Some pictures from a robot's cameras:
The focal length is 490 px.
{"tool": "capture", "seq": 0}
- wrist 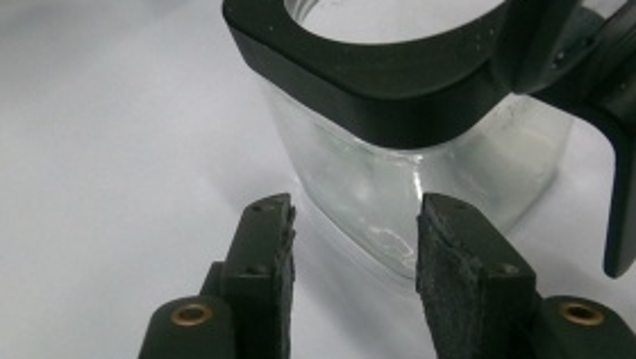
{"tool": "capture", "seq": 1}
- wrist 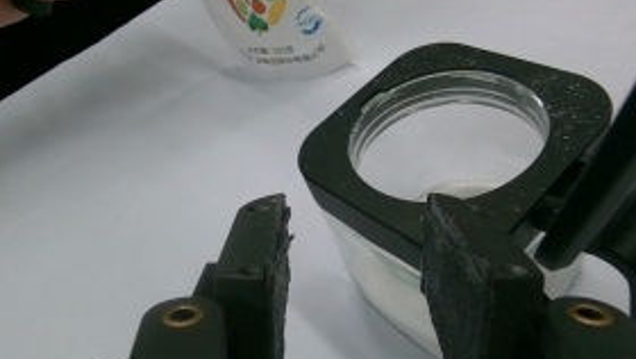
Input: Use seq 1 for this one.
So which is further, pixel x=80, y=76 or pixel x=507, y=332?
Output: pixel x=80, y=76
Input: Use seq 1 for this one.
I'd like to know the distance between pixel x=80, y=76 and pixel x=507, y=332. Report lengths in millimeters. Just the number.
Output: 453
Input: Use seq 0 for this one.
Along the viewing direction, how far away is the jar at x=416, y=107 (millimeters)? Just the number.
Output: 90
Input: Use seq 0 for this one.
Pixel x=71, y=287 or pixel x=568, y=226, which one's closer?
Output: pixel x=568, y=226
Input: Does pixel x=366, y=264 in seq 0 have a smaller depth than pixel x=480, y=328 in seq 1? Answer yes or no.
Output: No.
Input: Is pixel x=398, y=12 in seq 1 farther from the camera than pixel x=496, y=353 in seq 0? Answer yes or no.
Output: Yes.
